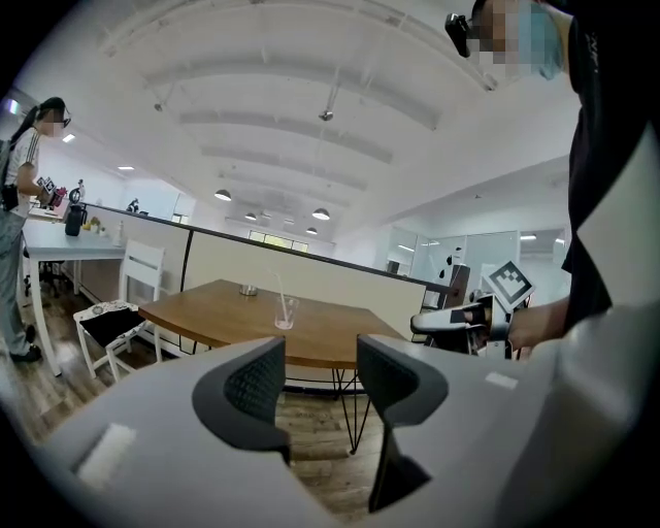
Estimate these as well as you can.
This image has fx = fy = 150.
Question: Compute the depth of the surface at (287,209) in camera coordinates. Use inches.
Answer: 247.3 in

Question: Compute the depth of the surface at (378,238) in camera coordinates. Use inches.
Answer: 159.1 in

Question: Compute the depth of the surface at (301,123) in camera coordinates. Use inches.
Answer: 106.5 in

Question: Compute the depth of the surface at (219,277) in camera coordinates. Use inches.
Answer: 34.2 in

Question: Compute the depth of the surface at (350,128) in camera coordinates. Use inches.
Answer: 104.9 in

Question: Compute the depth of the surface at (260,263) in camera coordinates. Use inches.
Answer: 36.3 in

